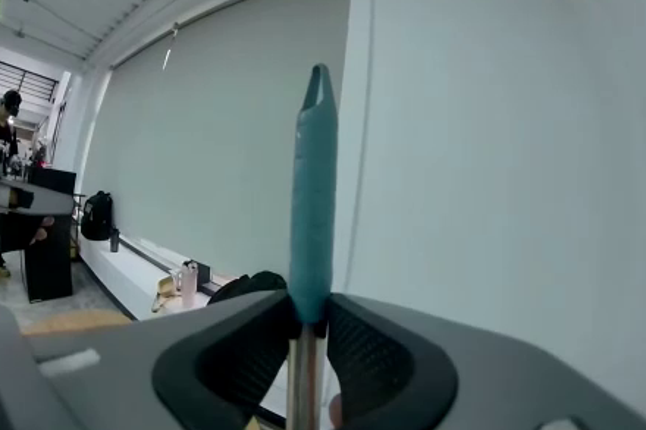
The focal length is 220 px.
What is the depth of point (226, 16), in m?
1.39
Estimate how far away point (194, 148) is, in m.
1.33
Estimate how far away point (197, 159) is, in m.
1.31
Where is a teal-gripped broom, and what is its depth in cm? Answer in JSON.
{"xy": [311, 182], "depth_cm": 9.5}
